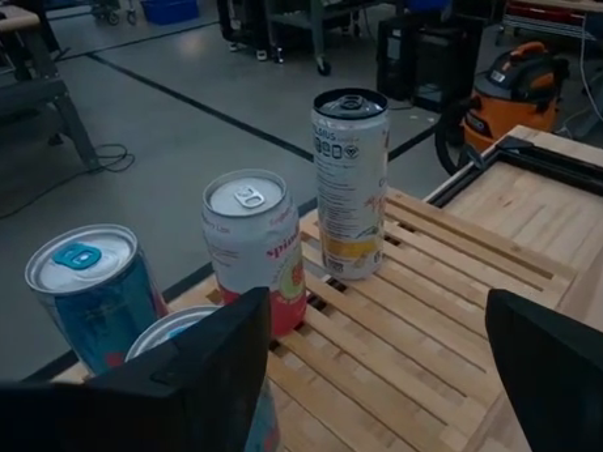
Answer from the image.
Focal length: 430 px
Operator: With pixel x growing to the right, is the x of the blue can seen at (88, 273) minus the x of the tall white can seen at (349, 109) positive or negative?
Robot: negative
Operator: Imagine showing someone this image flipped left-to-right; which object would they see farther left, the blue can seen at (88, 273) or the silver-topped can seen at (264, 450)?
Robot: the silver-topped can
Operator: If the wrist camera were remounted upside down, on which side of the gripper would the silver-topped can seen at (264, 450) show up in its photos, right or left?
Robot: right
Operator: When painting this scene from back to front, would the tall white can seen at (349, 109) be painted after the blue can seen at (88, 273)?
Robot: no
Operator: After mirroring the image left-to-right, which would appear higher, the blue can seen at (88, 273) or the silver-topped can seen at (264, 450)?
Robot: the blue can
